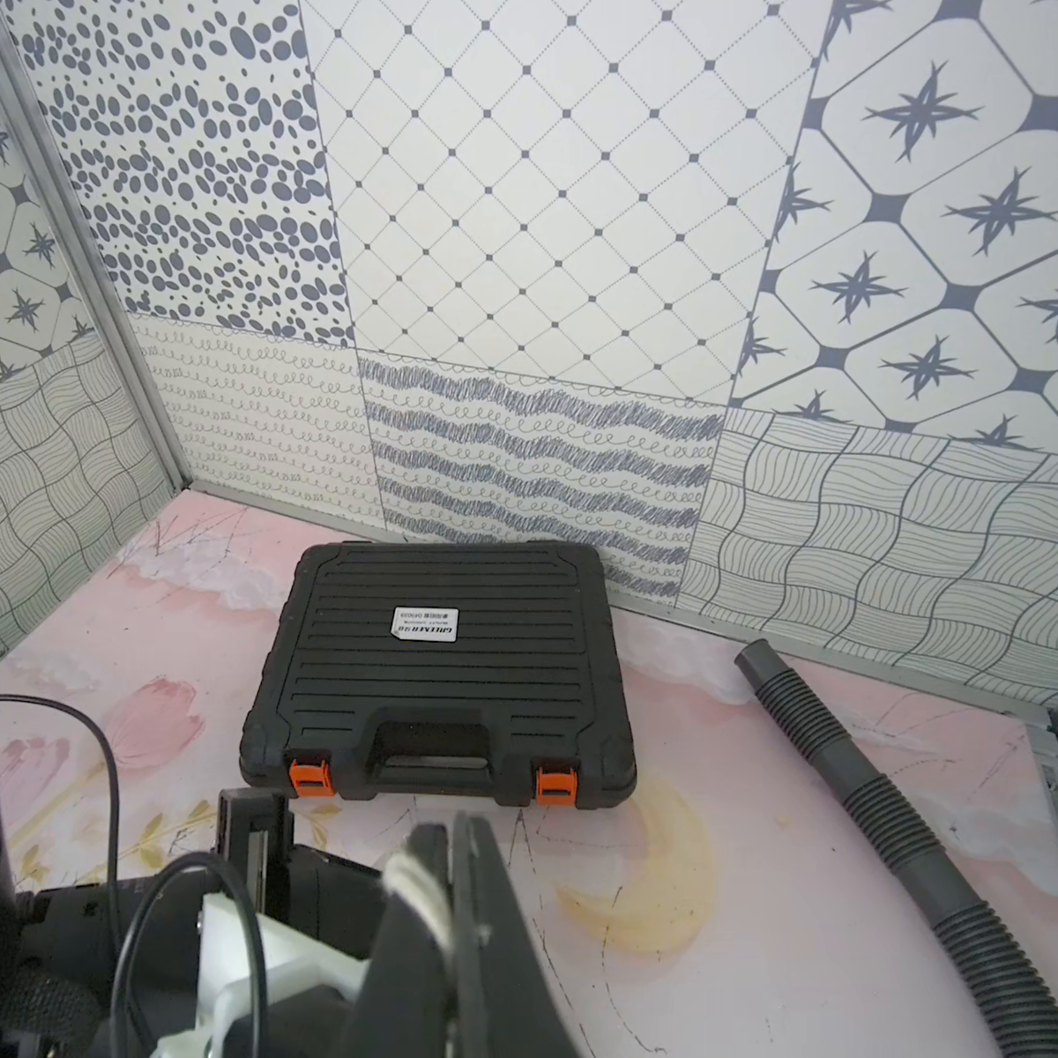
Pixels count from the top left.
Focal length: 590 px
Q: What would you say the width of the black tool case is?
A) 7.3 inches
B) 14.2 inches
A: B
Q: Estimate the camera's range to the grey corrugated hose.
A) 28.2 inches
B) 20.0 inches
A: B
